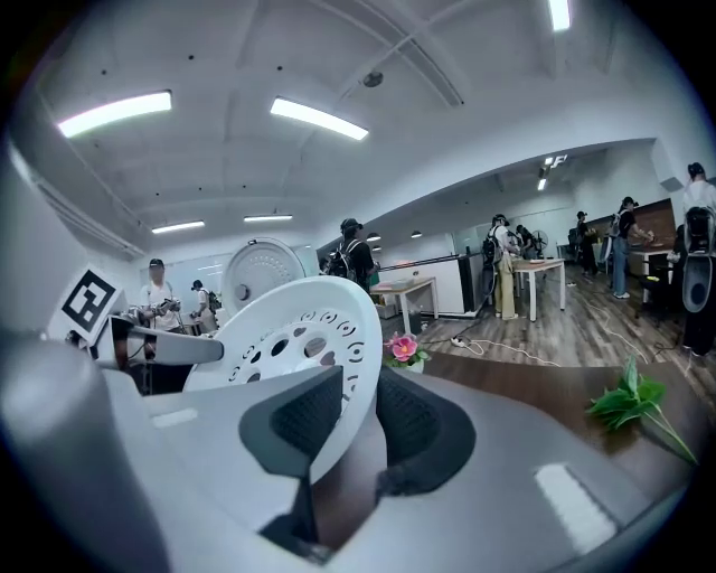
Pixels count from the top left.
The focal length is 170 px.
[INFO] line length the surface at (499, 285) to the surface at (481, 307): 68.8 cm
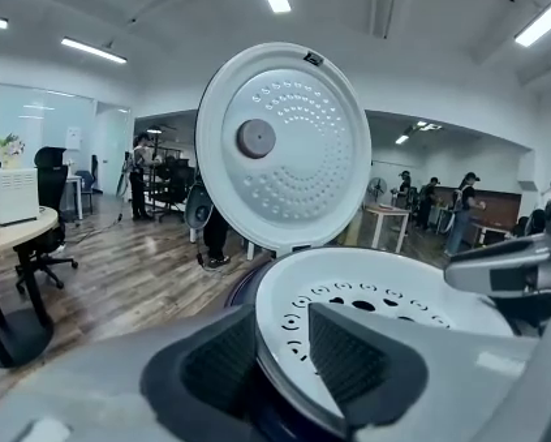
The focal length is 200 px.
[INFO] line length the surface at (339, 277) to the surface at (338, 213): 12.9 cm
